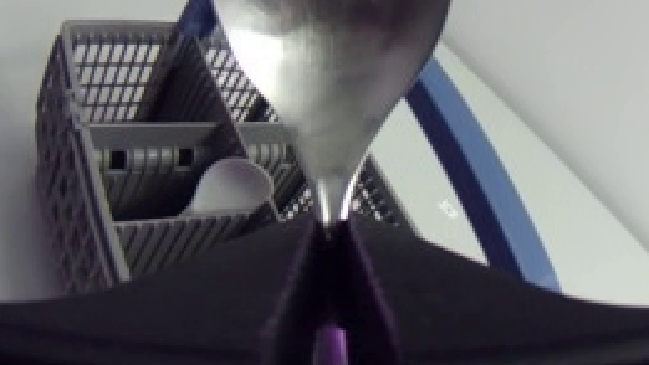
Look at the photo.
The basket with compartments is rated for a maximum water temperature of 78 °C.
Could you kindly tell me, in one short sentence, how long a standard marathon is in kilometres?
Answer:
A standard marathon is 42.195 kilometres long.
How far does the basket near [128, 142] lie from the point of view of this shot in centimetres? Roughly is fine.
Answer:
25
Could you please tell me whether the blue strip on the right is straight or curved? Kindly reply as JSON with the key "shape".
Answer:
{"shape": "curved"}
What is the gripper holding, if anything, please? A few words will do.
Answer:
A shiny metal spoon
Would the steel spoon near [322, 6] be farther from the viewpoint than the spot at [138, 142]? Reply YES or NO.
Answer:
NO.
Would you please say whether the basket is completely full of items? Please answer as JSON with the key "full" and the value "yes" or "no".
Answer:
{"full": "no"}
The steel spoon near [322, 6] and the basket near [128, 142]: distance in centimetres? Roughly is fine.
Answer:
18
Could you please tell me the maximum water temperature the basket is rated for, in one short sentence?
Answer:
The basket is rated for water up to 78 °C.
